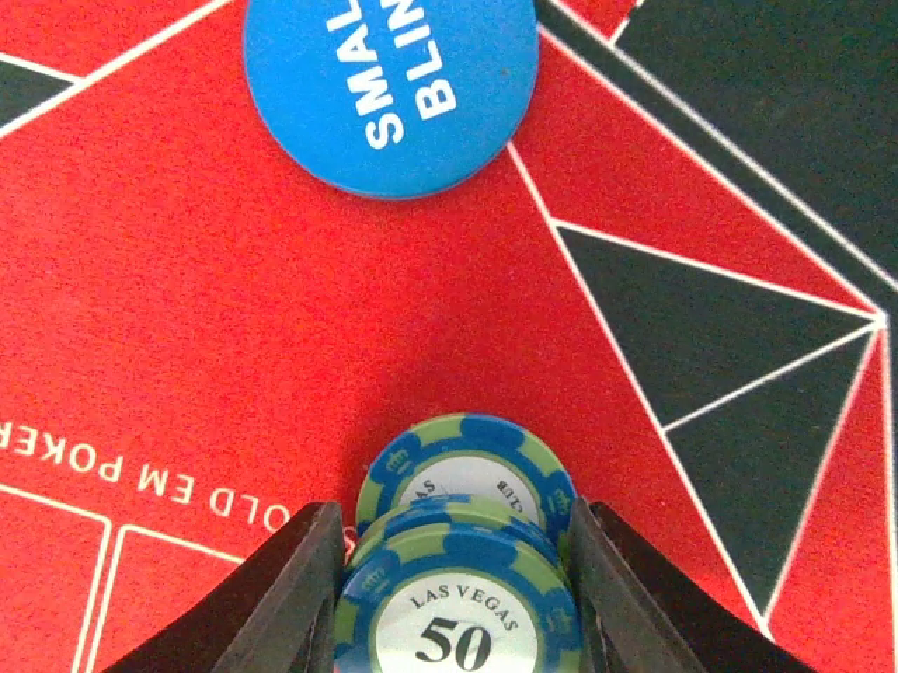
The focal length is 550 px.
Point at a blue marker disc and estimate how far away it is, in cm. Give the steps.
Position in the image: (390, 97)
Endpoints: (254, 99), (529, 99)
Apparent span = 529 - 254 = 275 px
Physical span ≈ 4.6 cm
Depth = focal length * physical span / apparent span = 550 * 4.6 / 275 = 9.2 cm
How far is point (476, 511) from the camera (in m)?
0.079
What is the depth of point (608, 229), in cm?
9.4
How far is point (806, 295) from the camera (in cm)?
9.4
